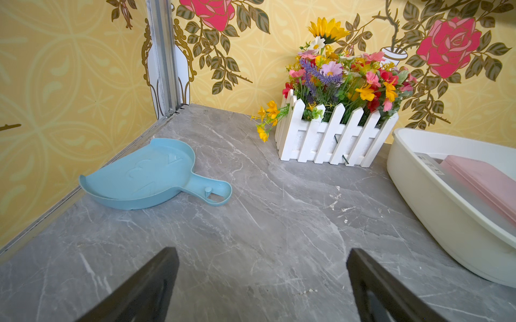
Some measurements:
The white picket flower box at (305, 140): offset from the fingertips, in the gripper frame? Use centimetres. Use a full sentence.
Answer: The TCP reaches the white picket flower box at (305, 140) after a tool-frame translation of 8.7cm right, 4.0cm down and 25.4cm forward.
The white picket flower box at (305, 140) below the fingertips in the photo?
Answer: No.
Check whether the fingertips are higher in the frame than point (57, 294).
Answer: Yes.
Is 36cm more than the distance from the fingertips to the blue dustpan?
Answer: Yes
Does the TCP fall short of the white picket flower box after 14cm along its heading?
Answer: Yes
